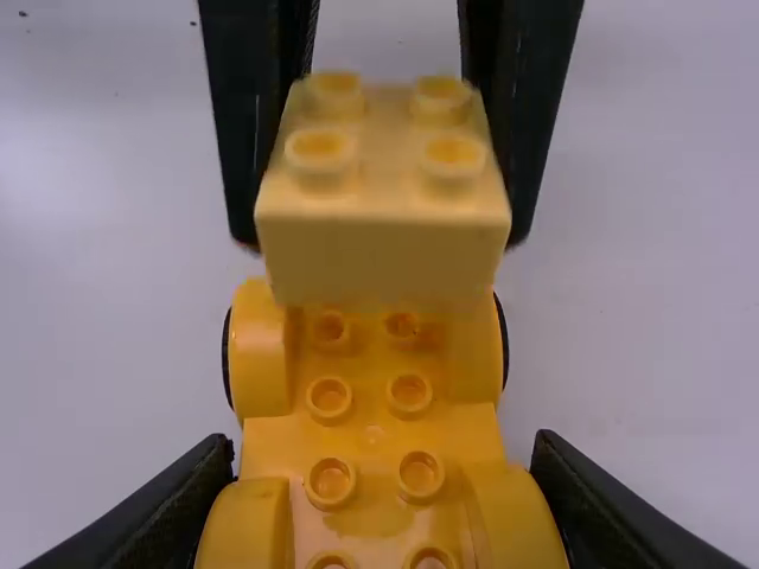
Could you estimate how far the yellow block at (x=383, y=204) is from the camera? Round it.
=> about 6 cm
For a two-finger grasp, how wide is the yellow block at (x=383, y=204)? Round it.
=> about 3 cm
